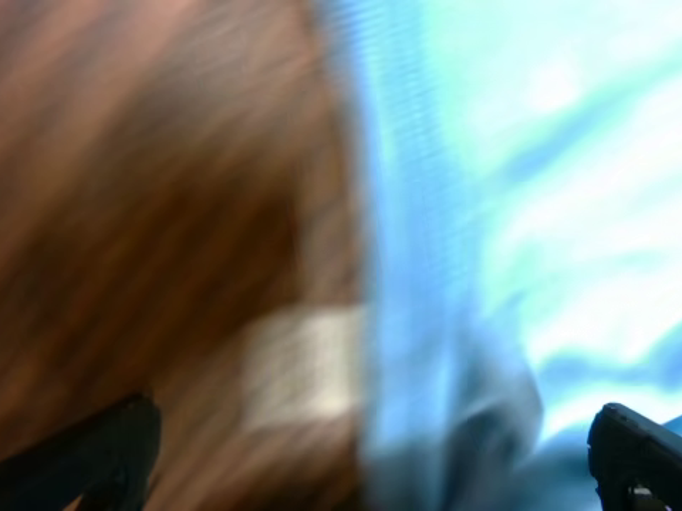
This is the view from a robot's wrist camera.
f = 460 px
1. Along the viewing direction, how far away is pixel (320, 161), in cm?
Around 10.0 cm.
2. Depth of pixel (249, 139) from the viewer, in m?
Around 0.096 m.
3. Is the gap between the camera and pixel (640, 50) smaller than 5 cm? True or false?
False.
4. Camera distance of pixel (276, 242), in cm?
Around 10.2 cm.
